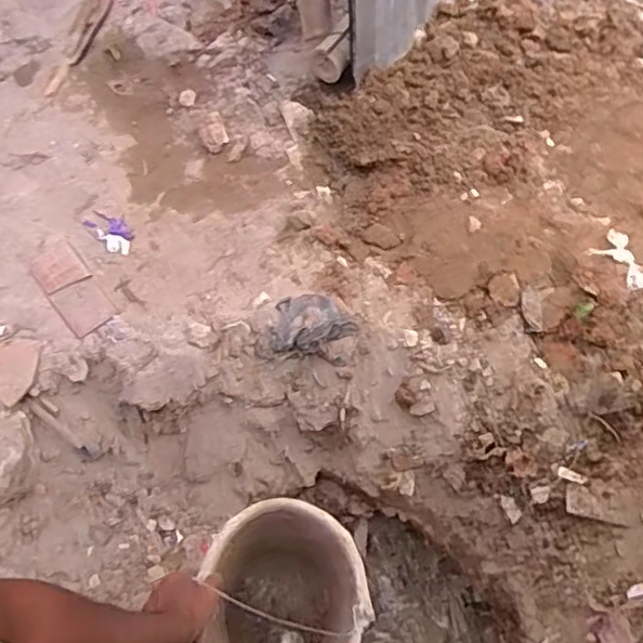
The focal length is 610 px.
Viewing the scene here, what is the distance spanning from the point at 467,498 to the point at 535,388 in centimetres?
27.3

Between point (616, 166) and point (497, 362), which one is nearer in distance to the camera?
point (497, 362)

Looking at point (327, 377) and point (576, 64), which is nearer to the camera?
point (327, 377)

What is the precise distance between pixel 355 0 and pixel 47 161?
71.4cm

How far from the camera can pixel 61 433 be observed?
1197 millimetres

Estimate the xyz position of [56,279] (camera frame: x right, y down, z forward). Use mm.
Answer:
(-522, -82, 1213)

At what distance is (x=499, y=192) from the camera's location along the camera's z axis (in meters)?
1.292

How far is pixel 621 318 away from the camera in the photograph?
1.174 meters

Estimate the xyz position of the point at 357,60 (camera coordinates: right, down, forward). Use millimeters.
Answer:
(75, -543, 1278)

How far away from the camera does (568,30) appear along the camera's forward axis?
1.473m

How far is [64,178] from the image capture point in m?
1.294

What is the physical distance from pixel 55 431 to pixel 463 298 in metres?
0.834

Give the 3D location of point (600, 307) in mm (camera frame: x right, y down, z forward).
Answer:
(535, -26, 1180)

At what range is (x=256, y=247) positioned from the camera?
49.62 inches

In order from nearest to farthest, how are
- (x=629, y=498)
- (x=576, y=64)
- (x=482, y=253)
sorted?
1. (x=629, y=498)
2. (x=482, y=253)
3. (x=576, y=64)

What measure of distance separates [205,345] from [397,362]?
0.376m

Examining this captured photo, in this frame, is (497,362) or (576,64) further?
(576,64)

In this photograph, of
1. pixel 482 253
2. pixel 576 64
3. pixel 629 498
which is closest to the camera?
pixel 629 498

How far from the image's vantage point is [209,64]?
4.601 feet

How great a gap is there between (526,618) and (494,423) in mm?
418

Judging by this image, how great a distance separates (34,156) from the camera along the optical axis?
131.0 centimetres

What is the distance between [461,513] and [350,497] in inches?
11.07

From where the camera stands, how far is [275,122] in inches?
52.56
